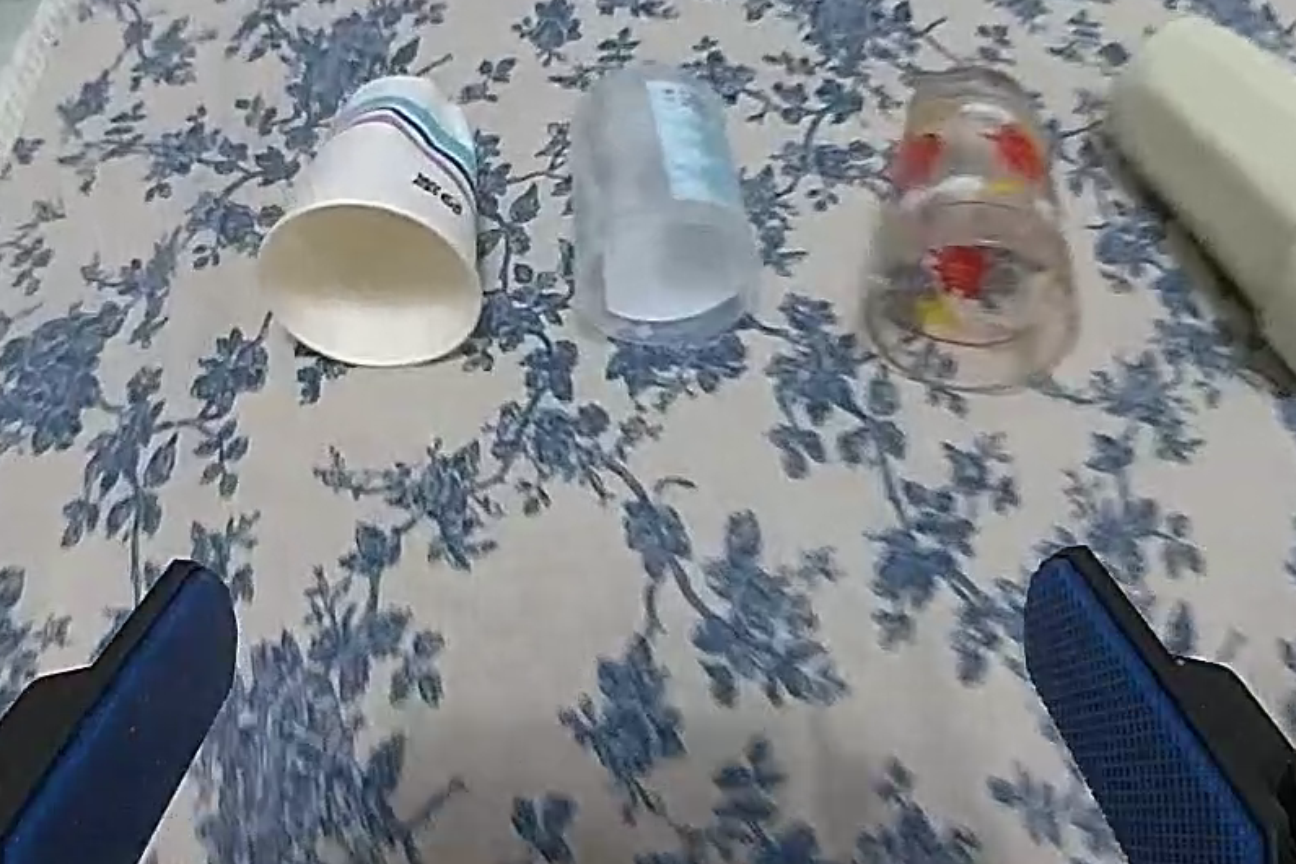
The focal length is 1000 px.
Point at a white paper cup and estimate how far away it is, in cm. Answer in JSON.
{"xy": [375, 246], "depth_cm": 29.7}
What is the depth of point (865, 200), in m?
0.372
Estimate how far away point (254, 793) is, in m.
0.231
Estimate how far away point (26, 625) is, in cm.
25.9
